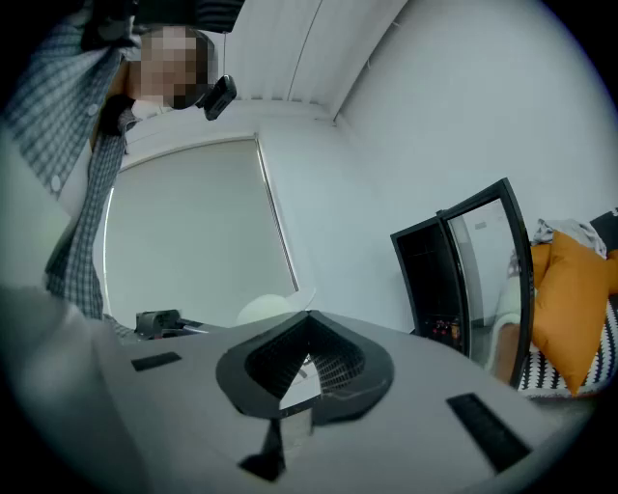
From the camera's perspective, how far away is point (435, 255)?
81.7cm

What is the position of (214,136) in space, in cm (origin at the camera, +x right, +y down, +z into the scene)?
(-95.0, -107.5, 112.1)

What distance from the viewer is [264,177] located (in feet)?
4.068

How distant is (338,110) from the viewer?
4.553 feet

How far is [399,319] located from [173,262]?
1875 mm

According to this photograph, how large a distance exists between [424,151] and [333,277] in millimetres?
1145

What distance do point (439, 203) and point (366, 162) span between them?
0.836m

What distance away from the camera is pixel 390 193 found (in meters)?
1.186

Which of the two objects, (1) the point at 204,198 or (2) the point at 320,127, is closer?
(1) the point at 204,198

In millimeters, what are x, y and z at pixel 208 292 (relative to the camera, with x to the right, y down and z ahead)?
(-720, 354, 889)

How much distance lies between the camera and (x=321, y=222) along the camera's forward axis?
1.076 metres

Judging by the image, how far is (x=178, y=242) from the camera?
2.932 ft

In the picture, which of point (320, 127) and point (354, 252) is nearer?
point (354, 252)

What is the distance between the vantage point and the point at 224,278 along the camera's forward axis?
3.112 feet

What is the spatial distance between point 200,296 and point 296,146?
59.32 inches

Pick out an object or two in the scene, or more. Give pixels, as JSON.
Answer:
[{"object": "food", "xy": [266, 308]}]

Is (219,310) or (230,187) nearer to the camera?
(219,310)

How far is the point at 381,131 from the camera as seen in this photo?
107.0 centimetres
